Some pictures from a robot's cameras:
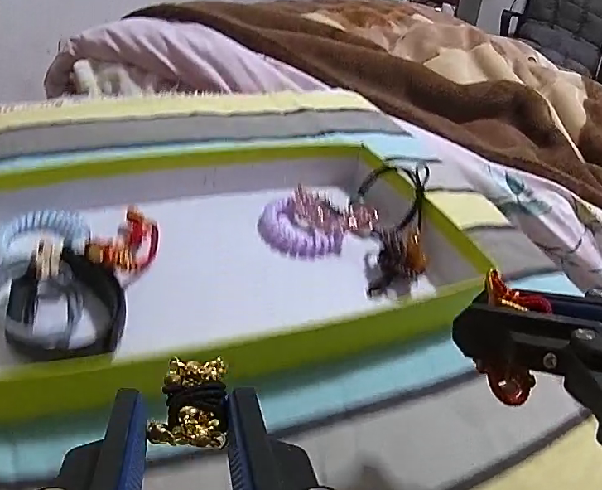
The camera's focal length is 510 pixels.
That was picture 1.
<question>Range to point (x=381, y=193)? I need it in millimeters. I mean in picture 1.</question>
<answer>353</answer>
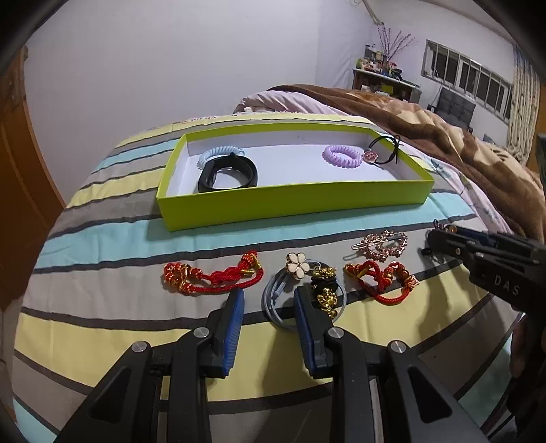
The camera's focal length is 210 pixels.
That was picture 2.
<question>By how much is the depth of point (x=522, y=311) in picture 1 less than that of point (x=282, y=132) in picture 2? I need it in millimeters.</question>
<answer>105</answer>
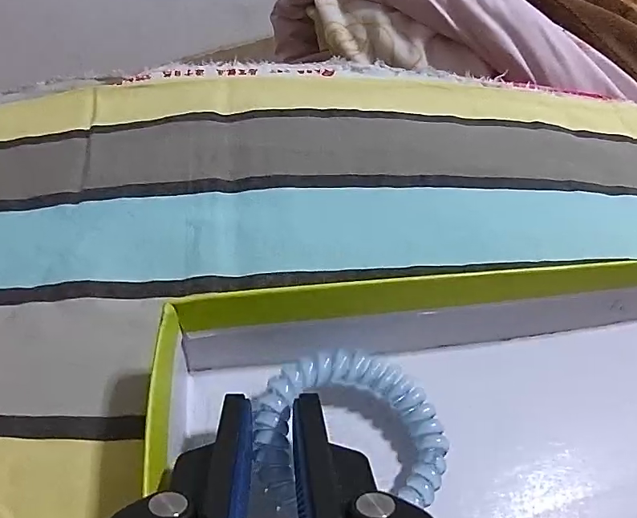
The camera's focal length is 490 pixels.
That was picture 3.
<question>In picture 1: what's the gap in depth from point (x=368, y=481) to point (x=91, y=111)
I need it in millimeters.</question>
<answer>217</answer>
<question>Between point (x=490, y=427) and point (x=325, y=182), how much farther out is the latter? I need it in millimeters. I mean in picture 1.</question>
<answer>145</answer>
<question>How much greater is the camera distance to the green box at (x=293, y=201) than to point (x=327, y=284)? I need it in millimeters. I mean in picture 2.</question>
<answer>38</answer>
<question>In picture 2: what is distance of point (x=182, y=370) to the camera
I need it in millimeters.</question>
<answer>56</answer>
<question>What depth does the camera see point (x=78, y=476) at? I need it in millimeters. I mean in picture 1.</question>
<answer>79</answer>
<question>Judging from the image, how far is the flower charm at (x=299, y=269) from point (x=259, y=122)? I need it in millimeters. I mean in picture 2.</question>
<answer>326</answer>
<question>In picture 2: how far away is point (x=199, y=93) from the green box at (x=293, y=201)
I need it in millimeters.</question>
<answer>1291</answer>
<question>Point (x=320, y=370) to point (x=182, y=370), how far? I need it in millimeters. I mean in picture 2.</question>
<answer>49</answer>
